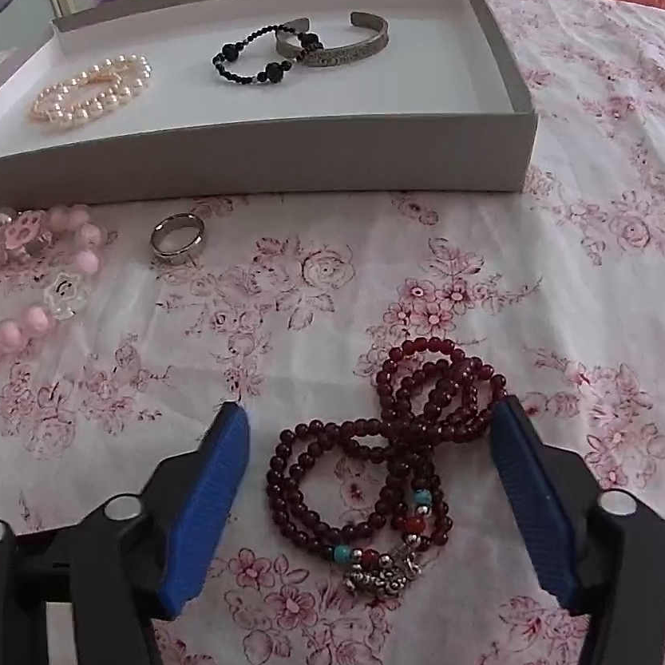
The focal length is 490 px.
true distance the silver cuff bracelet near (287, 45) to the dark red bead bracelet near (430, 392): 209mm.
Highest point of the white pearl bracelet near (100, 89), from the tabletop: 16mm.
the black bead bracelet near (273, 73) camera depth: 234mm.
